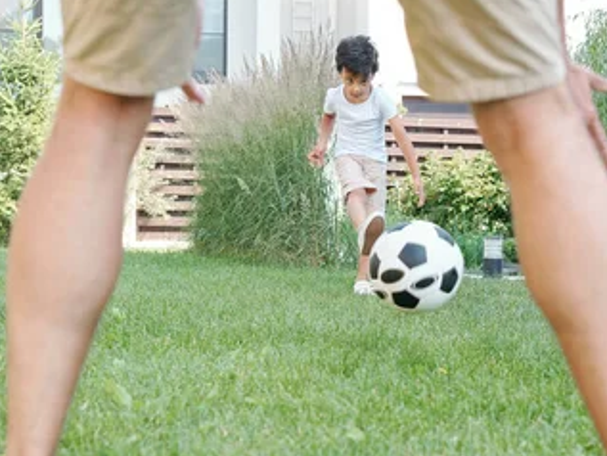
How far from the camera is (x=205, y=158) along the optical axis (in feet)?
32.1

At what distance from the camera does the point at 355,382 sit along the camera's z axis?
262cm

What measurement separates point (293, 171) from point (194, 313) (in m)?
4.60

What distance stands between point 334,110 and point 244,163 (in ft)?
8.39

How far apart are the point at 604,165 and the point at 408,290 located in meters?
3.05

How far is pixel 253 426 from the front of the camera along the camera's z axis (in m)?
2.09

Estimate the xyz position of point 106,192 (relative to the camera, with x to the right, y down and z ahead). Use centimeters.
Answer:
(-23, -4, 130)

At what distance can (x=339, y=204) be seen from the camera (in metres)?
8.75

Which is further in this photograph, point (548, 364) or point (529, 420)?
point (548, 364)

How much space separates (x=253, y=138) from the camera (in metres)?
9.09

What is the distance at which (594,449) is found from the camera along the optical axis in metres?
1.92

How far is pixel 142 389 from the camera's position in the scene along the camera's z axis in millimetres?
2461

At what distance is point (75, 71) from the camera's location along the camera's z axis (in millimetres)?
1271

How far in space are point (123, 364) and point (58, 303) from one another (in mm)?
1563

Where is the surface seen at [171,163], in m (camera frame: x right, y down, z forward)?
(-1.59, -0.77, 13.28)

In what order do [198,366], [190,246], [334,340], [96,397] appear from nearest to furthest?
[96,397], [198,366], [334,340], [190,246]

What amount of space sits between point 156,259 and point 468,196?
13.4 ft

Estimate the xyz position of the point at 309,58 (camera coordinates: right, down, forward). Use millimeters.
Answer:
(51, -1466, 9486)

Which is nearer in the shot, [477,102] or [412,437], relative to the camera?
[477,102]

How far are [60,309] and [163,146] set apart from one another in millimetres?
11625

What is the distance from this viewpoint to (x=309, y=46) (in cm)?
979

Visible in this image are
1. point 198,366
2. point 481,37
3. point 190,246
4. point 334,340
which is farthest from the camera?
point 190,246

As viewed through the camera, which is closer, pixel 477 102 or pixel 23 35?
pixel 477 102
